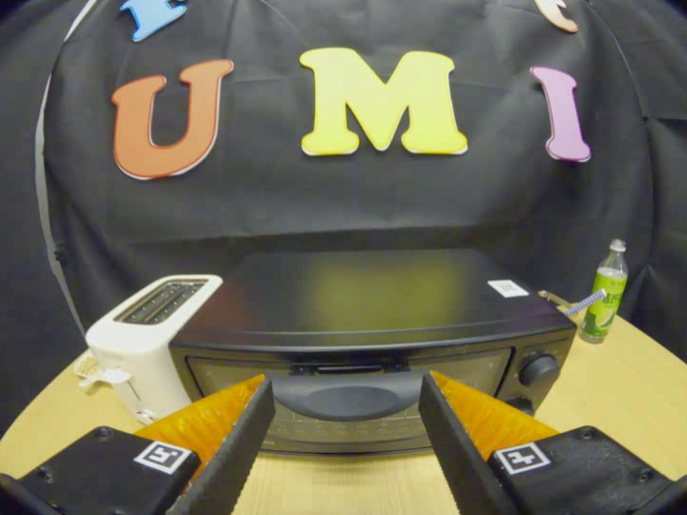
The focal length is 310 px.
Query: From where the camera sits, does the white slot toaster at (148, 342) lie nearer than the toaster oven at (366, 347)? Return a boolean.
Result: false
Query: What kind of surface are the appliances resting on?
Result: They are resting on a light wood-coloured tabletop.
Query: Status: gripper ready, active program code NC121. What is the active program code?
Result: It is NC121.
Query: Please compute the straight-line distance between the white slot toaster at (148, 342) and the toaster oven at (366, 347).
Result: 20.1 centimetres
Query: Checking: how far is the small white sticker at (507, 288) from my camera right now?
Result: 25.7 centimetres
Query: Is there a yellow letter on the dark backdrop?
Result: Yes, a yellow letter M is on the dark backdrop.
Query: Estimate depth: the round knob at (539, 368).
Result: 18.2 centimetres
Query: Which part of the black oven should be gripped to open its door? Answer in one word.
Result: Handle
